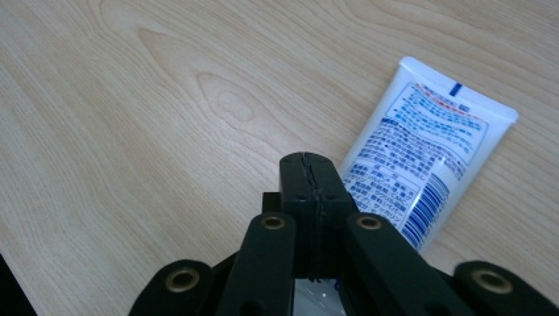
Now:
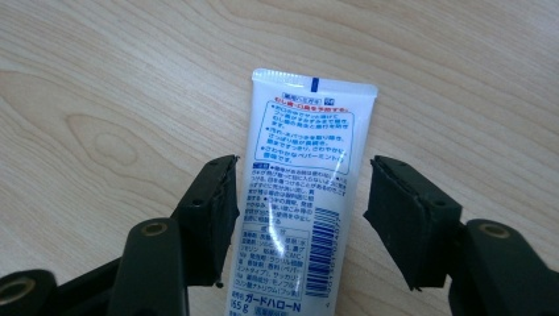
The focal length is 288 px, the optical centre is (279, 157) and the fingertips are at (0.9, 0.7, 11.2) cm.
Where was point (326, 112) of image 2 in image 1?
[459, 113]
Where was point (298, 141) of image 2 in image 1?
[428, 121]
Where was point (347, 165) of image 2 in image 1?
[470, 158]
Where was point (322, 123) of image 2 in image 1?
[454, 119]
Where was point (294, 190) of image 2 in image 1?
[416, 151]
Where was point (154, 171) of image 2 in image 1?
[268, 131]
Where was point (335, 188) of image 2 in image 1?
[454, 169]
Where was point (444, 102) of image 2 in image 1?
out of view
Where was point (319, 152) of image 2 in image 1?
[447, 135]
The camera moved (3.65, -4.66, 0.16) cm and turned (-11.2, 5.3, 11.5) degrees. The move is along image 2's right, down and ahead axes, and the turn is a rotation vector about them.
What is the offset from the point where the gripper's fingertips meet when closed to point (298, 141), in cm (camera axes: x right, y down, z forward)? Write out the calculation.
Same point in image 1: (428, 121)
Lens distortion: small
Without the rotation = (428, 121) rotated by (11.2, -5.3, -11.5) degrees = (387, 37)
Parallax in y = 37 - 141 = -104 px
Pixels from centre = 37 - 157 = -120 px
Depth = (focal length * move down - pixels from centre * move ahead) / parallax = (288 * (-4.66) - (-120) * 0.16) / (-104) = (-1342.08 - (-19.2)) / (-104) = -1322.88 / (-104) = 12.7 cm
Right of the camera = (x - centre x) * depth / focal length = (298 - 279) * 12.7 / 288 = 0.8 cm
Down from the camera = (y - centre y) * depth / focal length = (141 - 157) * 12.7 / 288 = -0.7 cm
Offset = (right, down, depth) - fingertips = (0.8, -0.7, 12.7) - (0.9, 0.7, 11.2) = (-0.1, -1.4, 1.5) cm
If I closed now, would that point be between the fingertips? no
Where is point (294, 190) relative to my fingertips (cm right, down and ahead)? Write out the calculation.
Same point in image 1: (416, 151)
Lens distortion: small
Without the rotation = (416, 151) rotated by (11.2, -5.3, -11.5) degrees = (379, 71)
Parallax in y = 71 - 190 = -119 px
Pixels from centre = 71 - 157 = -86 px
Depth = (focal length * move down - pixels from centre * move ahead) / parallax = (288 * (-4.66) - (-86) * 0.16) / (-119) = (-1342.08 - (-13.76)) / (-119) = -1328.32 / (-119) = 11.2 cm
Right of the camera = (x - centre x) * depth / focal length = (294 - 279) * 11.2 / 288 = 0.6 cm
Down from the camera = (y - centre y) * depth / focal length = (190 - 157) * 11.2 / 288 = 1.3 cm
Offset = (right, down, depth) - fingertips = (0.6, 1.3, 11.2) - (0.9, 0.7, 11.2) = (-0.3, 0.6, 0.0) cm
If I closed now, would that point be between the fingertips? yes
